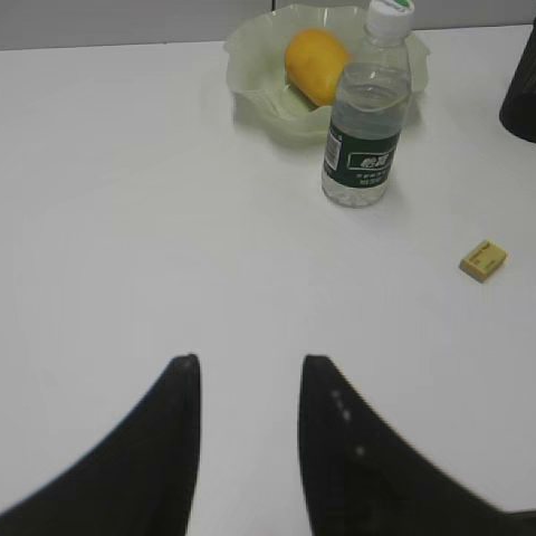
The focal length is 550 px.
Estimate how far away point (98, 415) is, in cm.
36.5
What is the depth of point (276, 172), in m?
0.524
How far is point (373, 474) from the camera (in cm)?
7.4
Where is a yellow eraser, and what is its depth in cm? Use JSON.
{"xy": [486, 257], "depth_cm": 43.7}
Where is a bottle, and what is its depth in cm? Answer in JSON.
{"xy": [372, 101], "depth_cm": 41.5}
